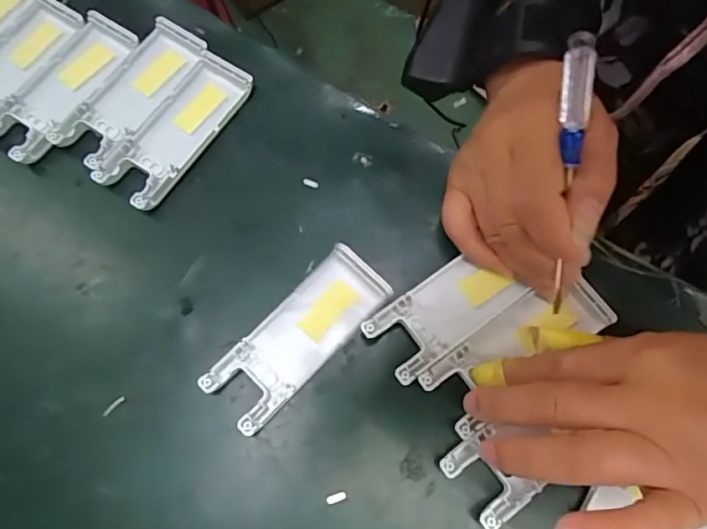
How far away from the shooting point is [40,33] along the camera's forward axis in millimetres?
336

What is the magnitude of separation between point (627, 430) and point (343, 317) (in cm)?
14.2

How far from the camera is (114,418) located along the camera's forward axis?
26.8 centimetres

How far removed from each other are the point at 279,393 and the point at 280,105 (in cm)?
17.5

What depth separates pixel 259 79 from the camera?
323 millimetres

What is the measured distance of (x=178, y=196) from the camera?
306 millimetres

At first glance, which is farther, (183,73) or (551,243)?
(183,73)

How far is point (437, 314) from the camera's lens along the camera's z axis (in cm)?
28.7

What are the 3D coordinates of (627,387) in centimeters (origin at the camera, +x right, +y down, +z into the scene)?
(11.4, 5.1, 21.7)

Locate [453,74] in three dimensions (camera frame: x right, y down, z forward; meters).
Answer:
(0.056, -0.106, 0.293)

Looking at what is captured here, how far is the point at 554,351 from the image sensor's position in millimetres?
254

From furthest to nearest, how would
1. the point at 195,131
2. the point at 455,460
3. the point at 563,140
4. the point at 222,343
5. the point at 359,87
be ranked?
the point at 359,87 → the point at 195,131 → the point at 222,343 → the point at 455,460 → the point at 563,140

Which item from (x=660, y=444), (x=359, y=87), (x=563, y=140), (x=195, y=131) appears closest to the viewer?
(x=660, y=444)

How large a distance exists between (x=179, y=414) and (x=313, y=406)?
2.72 inches

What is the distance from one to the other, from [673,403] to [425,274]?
0.131m

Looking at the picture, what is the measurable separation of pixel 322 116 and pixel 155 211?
0.115 meters

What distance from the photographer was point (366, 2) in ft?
4.214

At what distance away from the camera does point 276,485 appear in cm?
25.8

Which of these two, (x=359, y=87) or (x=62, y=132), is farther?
(x=359, y=87)

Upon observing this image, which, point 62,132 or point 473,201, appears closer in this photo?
point 473,201

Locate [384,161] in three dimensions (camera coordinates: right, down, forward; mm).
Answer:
(19, -63, 319)

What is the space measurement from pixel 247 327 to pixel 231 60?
0.167 metres

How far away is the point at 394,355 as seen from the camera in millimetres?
280
